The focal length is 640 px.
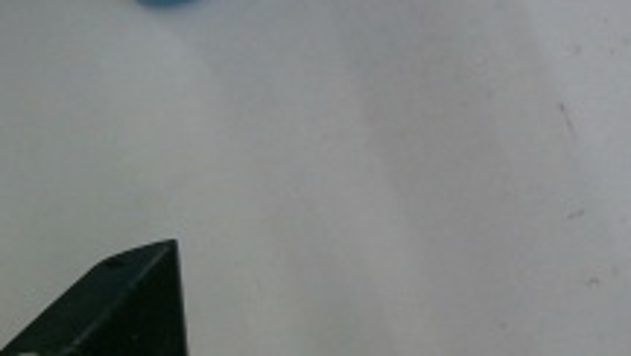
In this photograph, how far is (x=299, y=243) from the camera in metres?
0.24

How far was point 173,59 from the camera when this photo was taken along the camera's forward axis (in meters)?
0.27

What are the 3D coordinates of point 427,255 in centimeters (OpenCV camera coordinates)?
(4.4, 3.0, 24.1)

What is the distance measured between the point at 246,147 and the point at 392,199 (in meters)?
0.06

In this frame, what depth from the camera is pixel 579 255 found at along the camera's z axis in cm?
23.9

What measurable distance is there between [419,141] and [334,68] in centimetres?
4.6

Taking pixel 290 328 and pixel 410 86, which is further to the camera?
pixel 410 86

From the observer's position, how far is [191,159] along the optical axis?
0.25 meters

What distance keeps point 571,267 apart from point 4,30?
9.65 inches

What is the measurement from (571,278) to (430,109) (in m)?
0.09

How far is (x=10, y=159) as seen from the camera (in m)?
0.26

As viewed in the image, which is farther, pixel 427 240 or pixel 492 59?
pixel 492 59

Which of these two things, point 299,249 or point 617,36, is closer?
point 299,249

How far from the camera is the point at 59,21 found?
10.72 inches

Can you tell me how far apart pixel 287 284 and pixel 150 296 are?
0.16m

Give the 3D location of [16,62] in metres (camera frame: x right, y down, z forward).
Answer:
(-0.119, -0.045, 0.268)

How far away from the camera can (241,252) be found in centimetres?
24.3

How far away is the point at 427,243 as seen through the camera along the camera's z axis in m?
0.24

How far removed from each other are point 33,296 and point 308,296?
4.02 inches

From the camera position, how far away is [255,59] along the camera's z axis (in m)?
0.27

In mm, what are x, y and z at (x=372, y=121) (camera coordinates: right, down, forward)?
(23, -22, 257)
